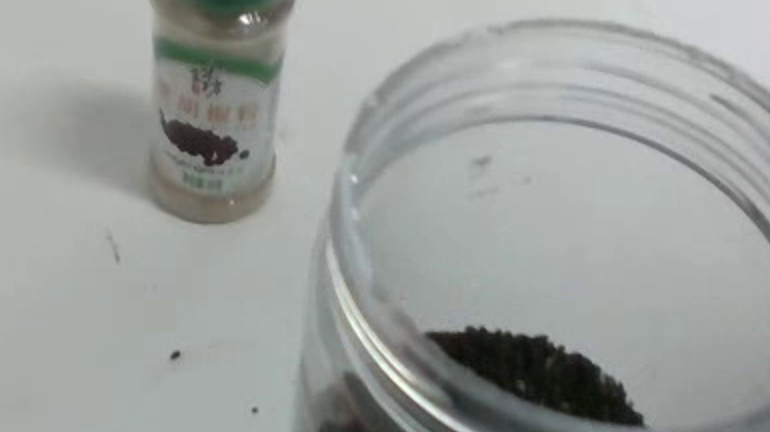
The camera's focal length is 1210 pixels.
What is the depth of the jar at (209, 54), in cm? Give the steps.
True span ~ 3.3 cm
Edges: (155, 54), (283, 54)
Span in pixels = 283 - 155 = 128 px
Depth = focal length * true span / span in pixels = 1210 * 3.3 / 128 = 31.2 cm
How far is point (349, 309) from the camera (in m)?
0.139
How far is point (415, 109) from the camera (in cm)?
15.2
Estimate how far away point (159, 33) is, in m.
0.313
